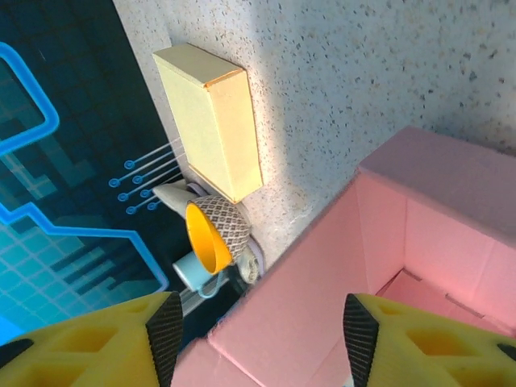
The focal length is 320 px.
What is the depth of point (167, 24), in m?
0.351
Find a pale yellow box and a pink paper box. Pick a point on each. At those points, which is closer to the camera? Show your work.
Pale yellow box: pixel (206, 88), depth ≈ 26.8 cm
Pink paper box: pixel (418, 234), depth ≈ 21.8 cm
Depths: 21.8 < 26.8
Closer: pink paper box
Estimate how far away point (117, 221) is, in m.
0.613
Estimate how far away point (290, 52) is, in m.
0.228
